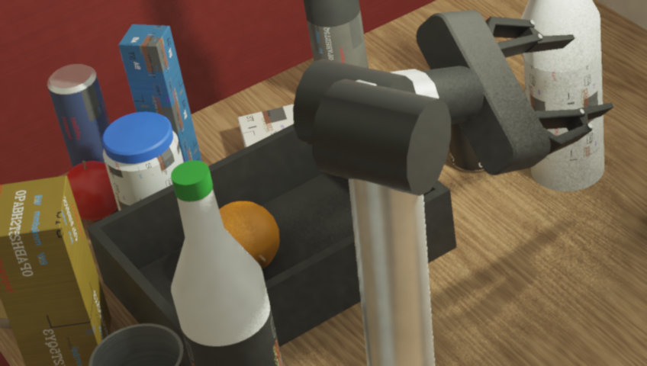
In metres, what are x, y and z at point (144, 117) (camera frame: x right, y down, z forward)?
(-0.184, -0.068, 1.556)

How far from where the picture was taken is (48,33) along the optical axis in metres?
1.883

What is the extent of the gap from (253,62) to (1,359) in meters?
0.538

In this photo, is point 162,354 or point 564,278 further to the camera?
point 564,278

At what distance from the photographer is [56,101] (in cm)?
160.3

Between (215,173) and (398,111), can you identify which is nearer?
(398,111)

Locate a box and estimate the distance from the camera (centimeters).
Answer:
(159, 81), 155.0 centimeters

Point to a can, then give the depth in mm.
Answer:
(79, 111), 1605 mm

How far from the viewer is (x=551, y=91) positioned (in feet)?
4.859

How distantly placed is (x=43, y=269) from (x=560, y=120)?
1.568ft

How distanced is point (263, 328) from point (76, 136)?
1.534ft

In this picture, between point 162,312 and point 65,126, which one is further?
point 65,126

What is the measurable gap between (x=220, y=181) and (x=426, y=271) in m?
0.493

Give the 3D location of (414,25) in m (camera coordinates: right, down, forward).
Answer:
(0.111, -0.191, 1.837)

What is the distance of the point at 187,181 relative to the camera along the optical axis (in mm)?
1160

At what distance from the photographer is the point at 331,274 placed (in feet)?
4.689

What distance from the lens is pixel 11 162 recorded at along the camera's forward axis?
1947mm

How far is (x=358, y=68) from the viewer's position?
1169 mm

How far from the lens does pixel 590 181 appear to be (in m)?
1.553
